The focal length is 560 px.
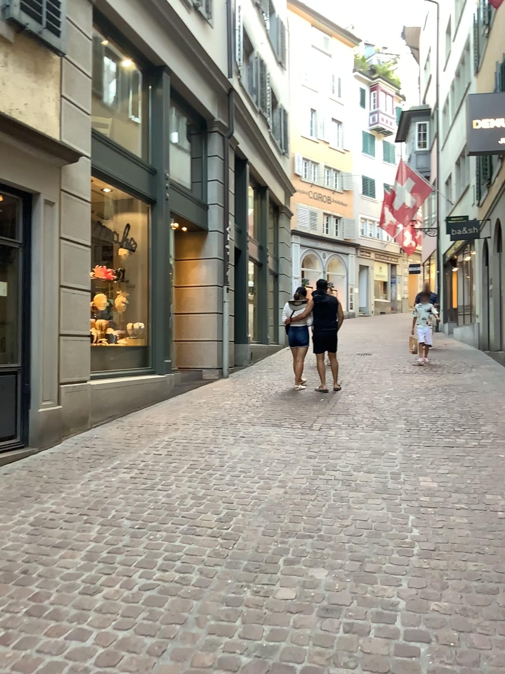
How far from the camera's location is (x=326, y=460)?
456 centimetres

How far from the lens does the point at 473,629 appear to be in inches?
87.8

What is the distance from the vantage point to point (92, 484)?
13.3 ft

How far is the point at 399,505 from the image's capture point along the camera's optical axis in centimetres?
354

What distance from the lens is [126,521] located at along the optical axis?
11.1 feet

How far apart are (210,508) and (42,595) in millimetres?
1248

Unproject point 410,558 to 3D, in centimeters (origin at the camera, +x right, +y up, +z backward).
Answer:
(80, -115, -282)

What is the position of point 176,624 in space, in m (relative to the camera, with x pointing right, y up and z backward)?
(-0.31, -1.22, -2.32)

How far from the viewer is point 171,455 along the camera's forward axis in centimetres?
475

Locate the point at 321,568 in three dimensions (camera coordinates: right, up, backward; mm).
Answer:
(340, -1169, -2742)

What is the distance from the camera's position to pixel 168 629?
89.7 inches

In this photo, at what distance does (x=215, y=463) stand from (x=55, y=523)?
1.48 m

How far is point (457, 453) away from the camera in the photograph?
4656mm

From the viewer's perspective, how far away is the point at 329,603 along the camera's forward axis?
243 centimetres
